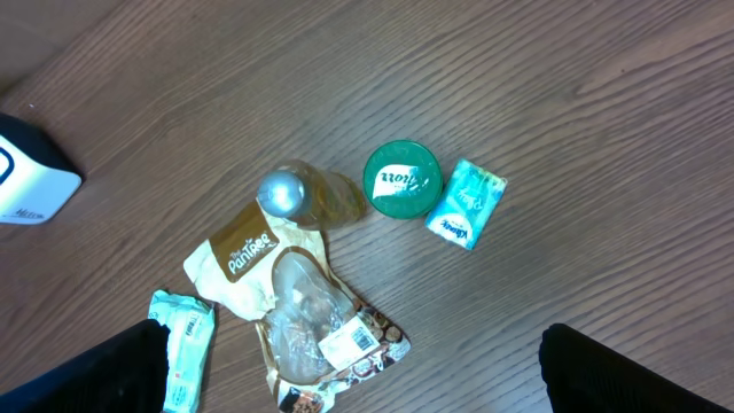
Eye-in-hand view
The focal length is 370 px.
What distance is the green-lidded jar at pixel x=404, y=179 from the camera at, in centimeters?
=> 29.9 cm
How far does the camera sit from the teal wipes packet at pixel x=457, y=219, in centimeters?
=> 35.2 cm
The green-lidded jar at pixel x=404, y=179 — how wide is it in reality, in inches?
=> 2.5 in
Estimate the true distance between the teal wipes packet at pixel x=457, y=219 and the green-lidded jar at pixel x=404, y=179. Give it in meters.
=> 0.084 m
